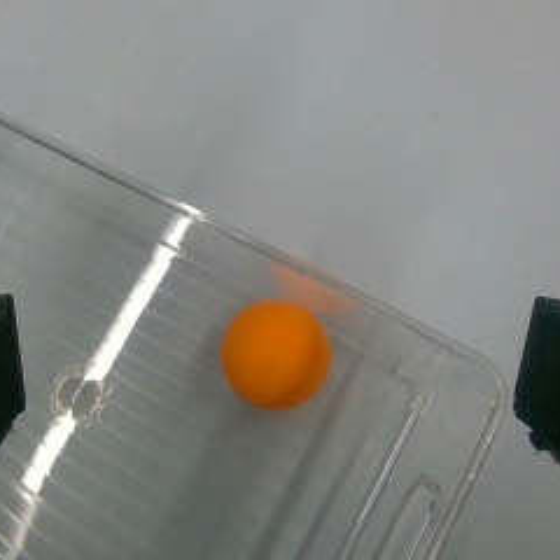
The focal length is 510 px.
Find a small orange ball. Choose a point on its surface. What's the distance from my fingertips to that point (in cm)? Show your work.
Where the fingertips would meet: at (270, 309), depth ≈ 11.2 cm
Small orange ball: at (276, 344), depth ≈ 17.0 cm
Forward = object depth - fingertip depth = 17.0 - 11.2 = 5.8 cm
Right of the fingertips ≈ 0.8 cm
Down from the fingertips ≈ 1.5 cm
Distance = √(forward² + right² + down²) = √(5.8² + 0.8² + 1.5²) = 6.0 cm
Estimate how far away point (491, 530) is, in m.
0.186
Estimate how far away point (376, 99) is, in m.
0.224
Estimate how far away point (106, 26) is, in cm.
25.4
